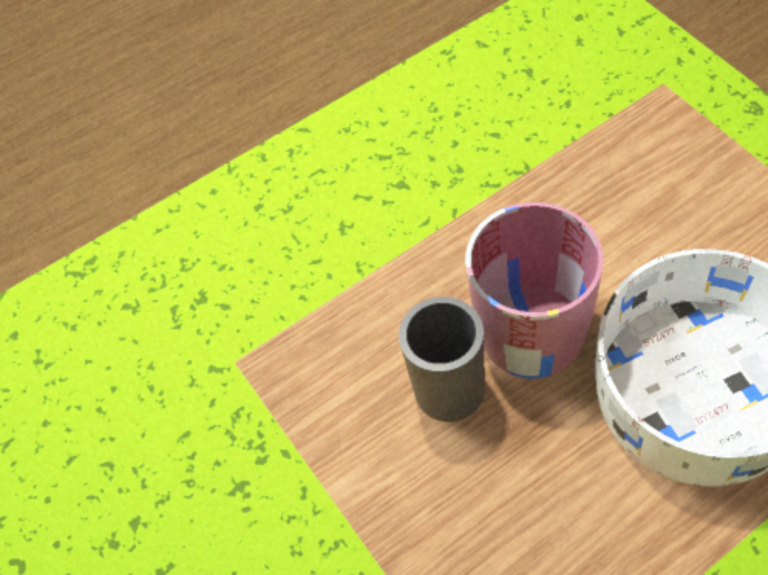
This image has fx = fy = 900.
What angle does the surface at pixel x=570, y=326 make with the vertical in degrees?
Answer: 2
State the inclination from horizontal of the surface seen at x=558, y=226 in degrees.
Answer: 89
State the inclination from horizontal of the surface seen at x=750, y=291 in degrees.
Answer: 87
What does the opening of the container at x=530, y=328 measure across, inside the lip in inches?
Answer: 3.1
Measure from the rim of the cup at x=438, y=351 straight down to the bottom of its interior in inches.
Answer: 2.9
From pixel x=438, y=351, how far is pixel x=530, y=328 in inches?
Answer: 3.6
